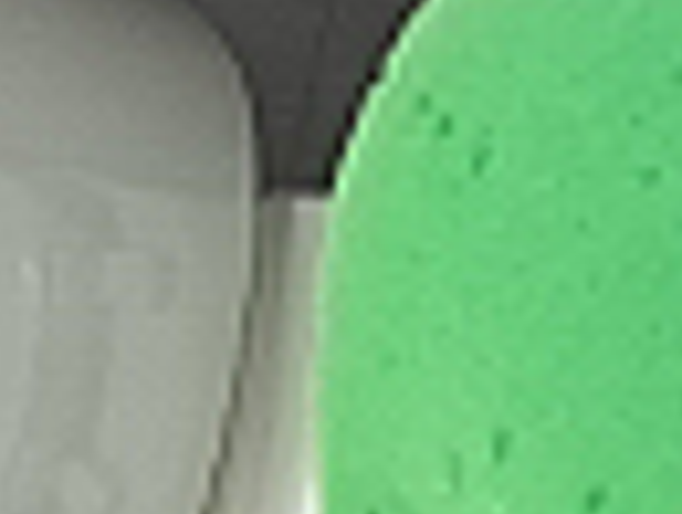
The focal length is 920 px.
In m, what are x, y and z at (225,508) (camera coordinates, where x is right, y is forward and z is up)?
(-0.048, 0.400, -0.108)

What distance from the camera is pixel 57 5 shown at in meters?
0.363

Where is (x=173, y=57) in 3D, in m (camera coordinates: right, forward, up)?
(-0.062, 0.384, 0.076)

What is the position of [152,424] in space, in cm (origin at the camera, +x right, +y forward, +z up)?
(-7.2, 37.8, -6.7)

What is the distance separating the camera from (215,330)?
38.2 cm

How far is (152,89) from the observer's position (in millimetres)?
373

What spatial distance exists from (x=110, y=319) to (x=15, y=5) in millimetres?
113

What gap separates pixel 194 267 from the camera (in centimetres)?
37.6

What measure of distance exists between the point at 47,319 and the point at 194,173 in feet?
0.251

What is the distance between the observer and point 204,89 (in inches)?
15.22

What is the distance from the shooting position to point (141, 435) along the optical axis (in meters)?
0.376

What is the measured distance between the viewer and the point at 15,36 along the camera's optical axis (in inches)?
13.72

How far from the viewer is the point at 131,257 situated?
1.195ft

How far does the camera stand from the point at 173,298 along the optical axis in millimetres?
373
